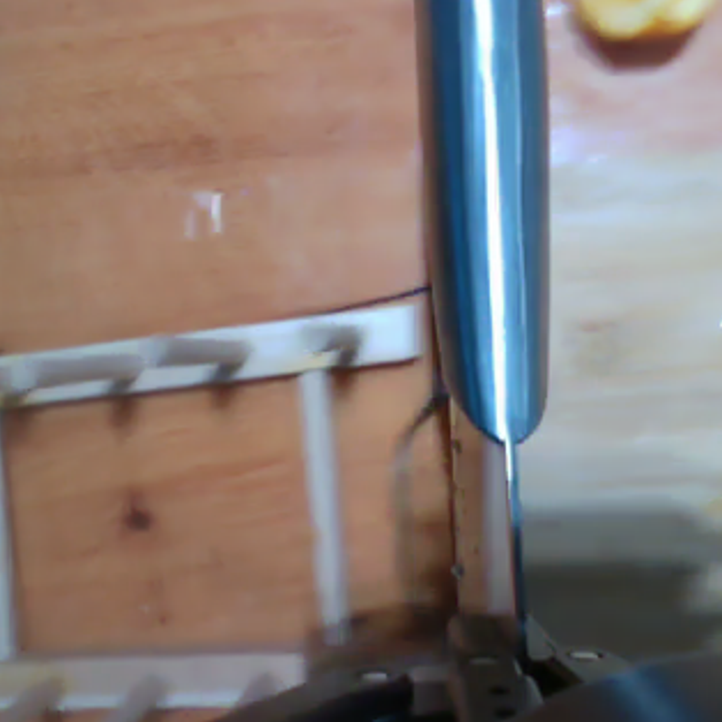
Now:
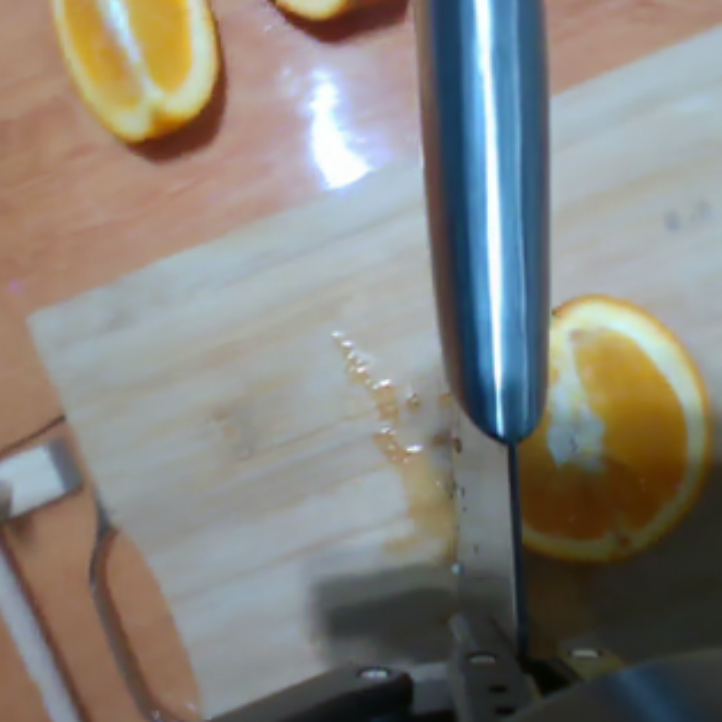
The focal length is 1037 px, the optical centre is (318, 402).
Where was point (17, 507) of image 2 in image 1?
[361, 358]
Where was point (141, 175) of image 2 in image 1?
[588, 78]
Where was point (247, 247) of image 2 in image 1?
[674, 175]
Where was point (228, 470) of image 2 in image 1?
[581, 382]
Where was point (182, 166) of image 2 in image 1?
[632, 80]
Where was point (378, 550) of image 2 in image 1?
[704, 505]
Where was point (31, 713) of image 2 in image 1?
[297, 557]
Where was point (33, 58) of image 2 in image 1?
out of view
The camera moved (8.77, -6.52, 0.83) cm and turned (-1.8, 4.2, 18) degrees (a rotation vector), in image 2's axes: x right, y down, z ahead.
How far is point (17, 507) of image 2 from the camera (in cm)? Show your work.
Match in image 1: (361, 358)
Lens distortion: small
Without the rotation = (361, 358) rotated by (1.8, -4.2, -18) degrees = (265, 327)
Parallax in x = 265 - 17 = 248 px
Pixels from centre = 265 - 318 = -53 px
Depth = (focal length × move right - pixels from centre × move ahead) / parallax = (1037 × 8.77 - (-53) × 0.83) / 248 = (9094.49 - (-43.99)) / 248 = 9138.48 / 248 = 36.8 cm
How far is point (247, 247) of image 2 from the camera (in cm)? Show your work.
Match in image 1: (674, 175)
Lens distortion: small
Without the rotation = (674, 175) rotated by (1.8, -4.2, -18) degrees = (504, 59)
Parallax in x = 504 - 247 = 257 px
Pixels from centre = 504 - 318 = 186 px
Depth = (focal length × move right - pixels from centre × move ahead) / parallax = (1037 × 8.77 - 186 × 0.83) / 257 = (9094.49 - 154.38) / 257 = 8940.11 / 257 = 34.8 cm
